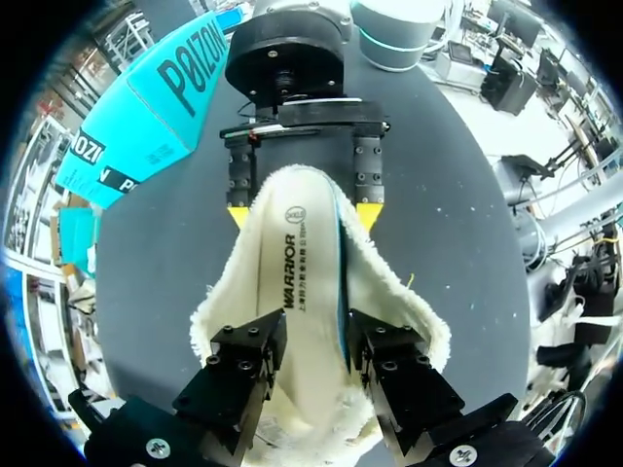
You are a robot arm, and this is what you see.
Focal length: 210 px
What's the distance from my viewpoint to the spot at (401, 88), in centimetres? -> 22.1 cm.
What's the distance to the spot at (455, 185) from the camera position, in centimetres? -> 17.6 cm.
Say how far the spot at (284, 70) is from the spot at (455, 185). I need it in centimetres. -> 19.0 cm.
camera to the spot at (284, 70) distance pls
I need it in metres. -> 0.101 m.
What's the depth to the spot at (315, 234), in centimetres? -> 13.0 cm.
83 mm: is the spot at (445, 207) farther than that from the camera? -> Yep.
